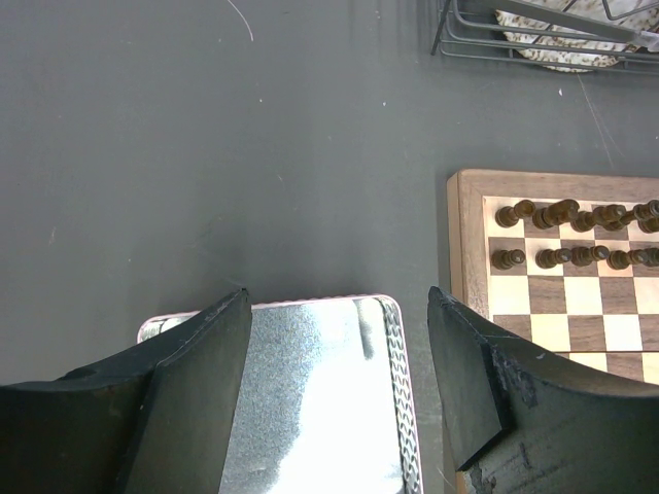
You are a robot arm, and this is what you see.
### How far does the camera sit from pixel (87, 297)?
29.6 centimeters

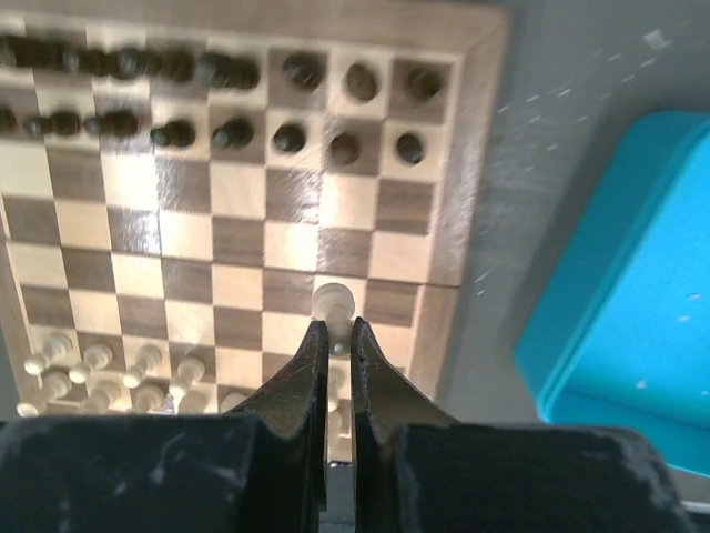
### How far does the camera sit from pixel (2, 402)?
33.7 centimeters

